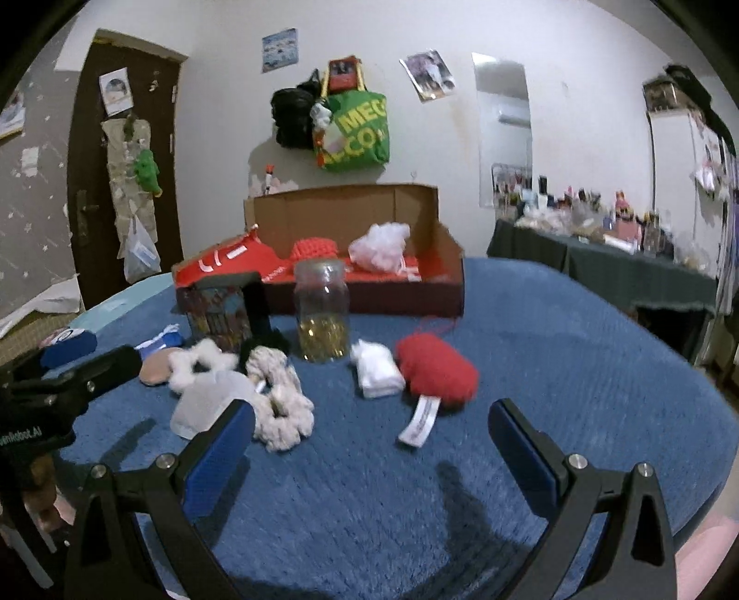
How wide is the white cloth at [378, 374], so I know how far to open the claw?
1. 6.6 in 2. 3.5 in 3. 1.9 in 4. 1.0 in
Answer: 4.
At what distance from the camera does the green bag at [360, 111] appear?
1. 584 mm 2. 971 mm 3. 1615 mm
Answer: 2.
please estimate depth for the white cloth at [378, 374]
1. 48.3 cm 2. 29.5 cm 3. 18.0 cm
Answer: 3.
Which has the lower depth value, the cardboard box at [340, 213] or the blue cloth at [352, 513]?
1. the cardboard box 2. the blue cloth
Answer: 2.
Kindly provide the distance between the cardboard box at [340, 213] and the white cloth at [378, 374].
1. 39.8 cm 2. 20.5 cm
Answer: 1.
